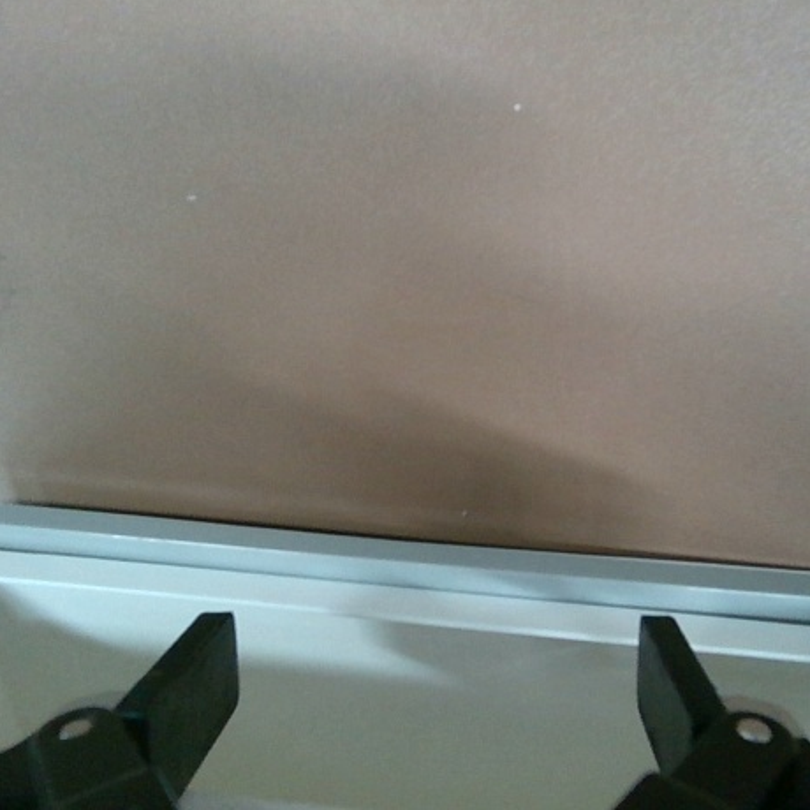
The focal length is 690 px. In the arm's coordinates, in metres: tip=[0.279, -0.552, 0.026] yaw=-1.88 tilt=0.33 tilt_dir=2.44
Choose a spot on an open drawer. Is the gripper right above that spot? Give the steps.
Open drawer: pixel (441, 573)
Spot straight below the gripper: (446, 621)
Error right in the picture ≈ -0.003 m
Error up in the picture ≈ 0.006 m
Picture right, in the arm's axes = (cos(yaw), sin(yaw)) = (cos(-1.88), sin(-1.88)) = (-0.304, -0.953)
Picture up, in the arm's axes = (-sin(yaw), cos(yaw)) = (0.953, -0.304)
Move = error right × picture right + error up × picture up = -0.003 × (-0.304, -0.953) + 0.006 × (0.953, -0.304) = (0.007, 0.001) m
Target = tip + move = (0.279, -0.552) + (0.007, 0.001) = (0.286, -0.551) m
Length of the move = √(0.007² + 0.001²) = 0.007 m
Lined up (within 0.02 m)? 0.007 < 0.02, so yes
